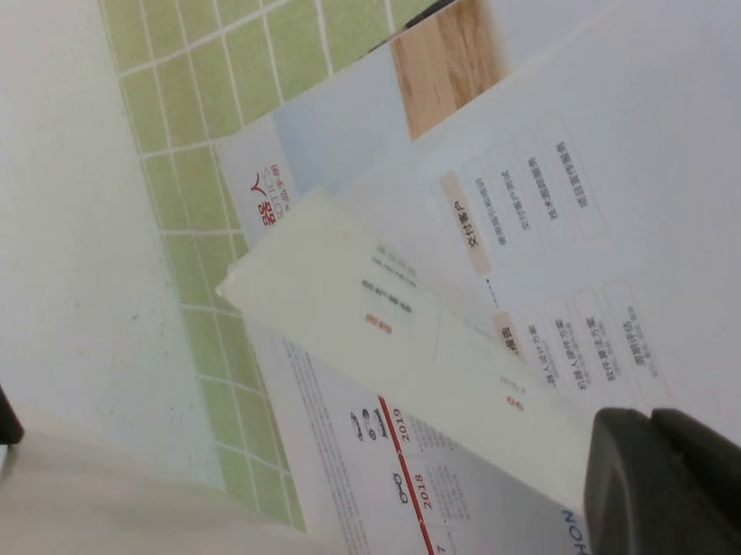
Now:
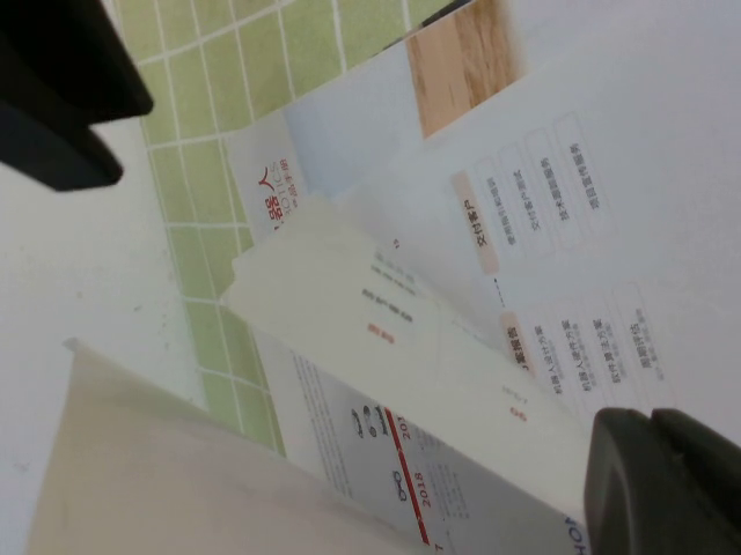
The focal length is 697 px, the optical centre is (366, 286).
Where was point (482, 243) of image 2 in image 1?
[473, 244]
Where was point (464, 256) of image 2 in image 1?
[456, 257]
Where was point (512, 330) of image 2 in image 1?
[506, 330]
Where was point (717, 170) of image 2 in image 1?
[703, 165]
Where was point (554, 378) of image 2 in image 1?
[549, 377]
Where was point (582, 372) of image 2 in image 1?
[577, 371]
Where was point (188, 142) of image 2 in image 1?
[179, 150]
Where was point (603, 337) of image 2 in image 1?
[597, 335]
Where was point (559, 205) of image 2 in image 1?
[548, 204]
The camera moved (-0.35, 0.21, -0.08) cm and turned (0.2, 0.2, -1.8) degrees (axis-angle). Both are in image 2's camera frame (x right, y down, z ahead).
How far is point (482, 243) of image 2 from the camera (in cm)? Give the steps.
Same point in image 1: (473, 244)
Lens distortion: small
With the camera's turn undone = (473, 244) rotated by (-0.2, -0.2, 1.8) degrees = (472, 250)
Parallax in x = 472 - 482 = -10 px
Pixels from centre = 472 - 366 = 106 px
Depth = (focal length × move right - pixels from centre × move ahead) / parallax = (697 × (-0.35) - 106 × (-0.08)) / (-10) = (-243.95 - (-8.48)) / (-10) = -235.47 / (-10) = 23.5 cm
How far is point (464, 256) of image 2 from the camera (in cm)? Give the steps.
Same point in image 1: (456, 257)
Lens distortion: small
With the camera's turn undone = (456, 257) rotated by (-0.2, -0.2, 1.8) degrees = (454, 262)
Parallax in x = 454 - 464 = -10 px
Pixels from centre = 454 - 366 = 88 px
Depth = (focal length × move right - pixels from centre × move ahead) / parallax = (697 × (-0.35) - 88 × (-0.08)) / (-10) = (-243.95 - (-7.04)) / (-10) = -236.91 / (-10) = 23.7 cm
